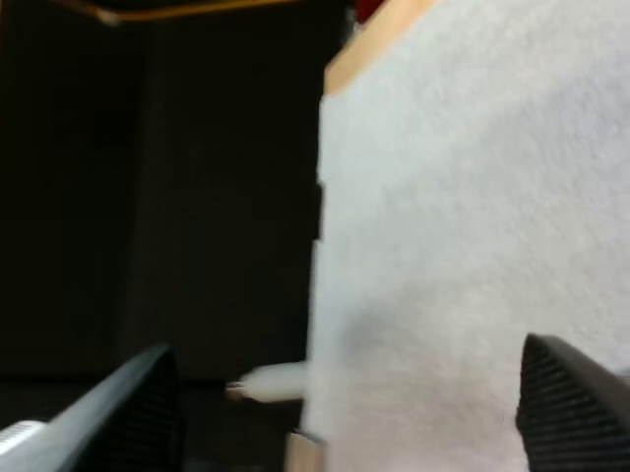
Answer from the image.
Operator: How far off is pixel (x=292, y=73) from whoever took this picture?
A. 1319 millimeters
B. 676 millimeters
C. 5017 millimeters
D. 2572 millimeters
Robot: A.
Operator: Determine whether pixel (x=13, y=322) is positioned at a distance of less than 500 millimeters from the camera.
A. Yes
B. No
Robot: B.
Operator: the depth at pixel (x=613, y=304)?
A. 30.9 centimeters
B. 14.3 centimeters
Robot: A.
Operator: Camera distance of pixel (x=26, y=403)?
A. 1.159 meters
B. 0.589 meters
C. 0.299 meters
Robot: A.
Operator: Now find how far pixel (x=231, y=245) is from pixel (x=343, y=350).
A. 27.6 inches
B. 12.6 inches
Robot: A.
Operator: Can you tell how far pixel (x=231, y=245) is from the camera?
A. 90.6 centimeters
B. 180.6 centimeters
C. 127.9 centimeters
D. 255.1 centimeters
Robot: C.
